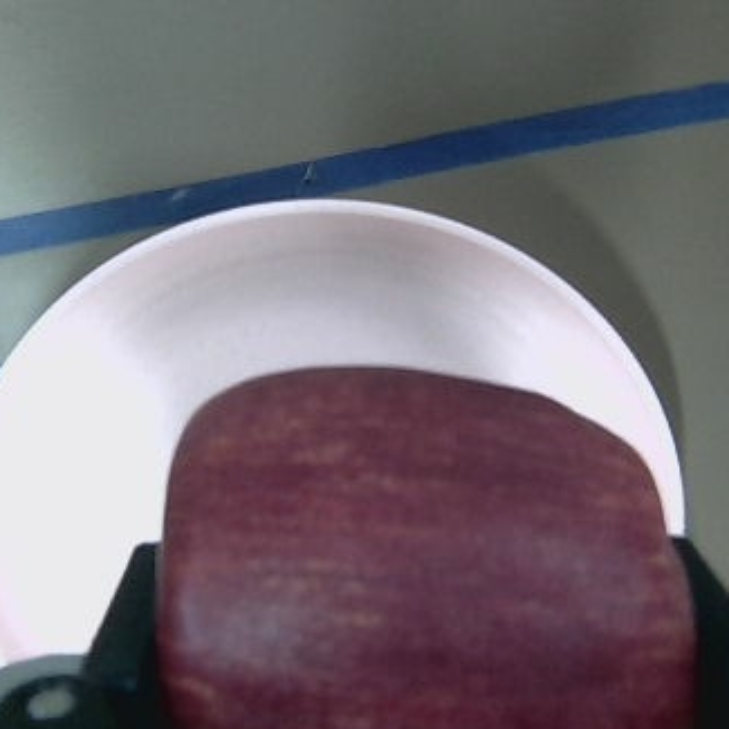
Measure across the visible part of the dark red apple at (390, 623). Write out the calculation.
Actual size: about 6.4 cm
Edges: (158, 623), (691, 623)
Apparent size = 691 - 158 = 533 px
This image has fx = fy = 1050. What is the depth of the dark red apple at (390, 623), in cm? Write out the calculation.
Depth = focal length * actual size / apparent size = 1050 * 6.4 / 533 = 12.6 cm
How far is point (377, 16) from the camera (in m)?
0.27
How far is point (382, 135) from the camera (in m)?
0.28
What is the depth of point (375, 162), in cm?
27.9
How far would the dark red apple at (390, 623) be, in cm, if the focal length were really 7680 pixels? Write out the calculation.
Depth = focal length * actual size / apparent size = 7680 * 6.4 / 533 = 92.2 cm
